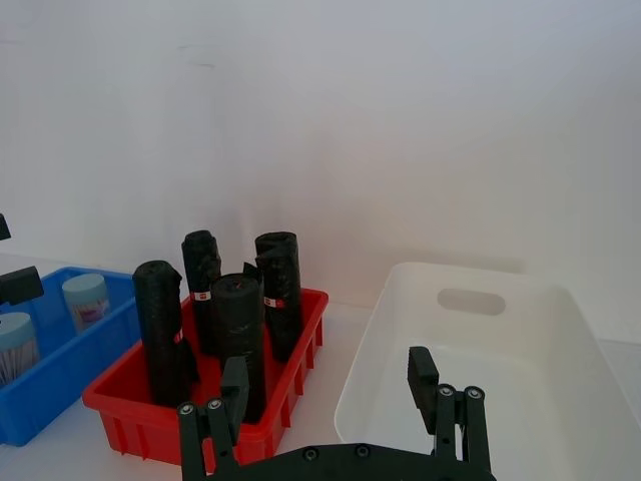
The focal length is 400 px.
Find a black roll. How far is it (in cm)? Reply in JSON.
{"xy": [276, 248], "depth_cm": 43.1}
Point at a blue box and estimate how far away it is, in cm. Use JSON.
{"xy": [74, 358], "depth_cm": 42.4}
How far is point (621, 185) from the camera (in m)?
0.464
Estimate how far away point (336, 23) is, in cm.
48.4
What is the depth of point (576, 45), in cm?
42.7
